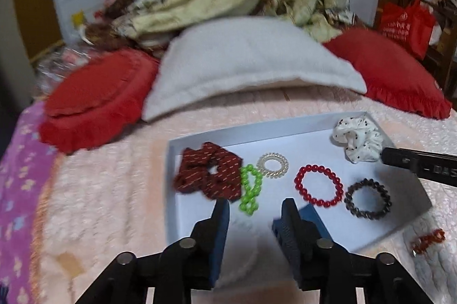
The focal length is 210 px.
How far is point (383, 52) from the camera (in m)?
0.424
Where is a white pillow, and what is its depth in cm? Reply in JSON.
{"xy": [250, 65], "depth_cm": 33.5}
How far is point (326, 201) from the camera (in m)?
0.250
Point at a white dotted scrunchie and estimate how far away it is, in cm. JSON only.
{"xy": [359, 136], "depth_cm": 27.2}
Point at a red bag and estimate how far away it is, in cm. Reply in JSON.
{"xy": [408, 24], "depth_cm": 72.5}
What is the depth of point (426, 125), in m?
0.370
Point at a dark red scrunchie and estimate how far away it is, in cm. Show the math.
Pixel: (207, 174)
Edge pixels: (205, 197), (216, 144)
Size in the image = √((216 - 205)² + (197 - 144)²) = 54 px
True size ≈ 7.0 cm
Distance = focal length · true size / size in the image = 210 · 7.0 / 54 = 27.2 cm
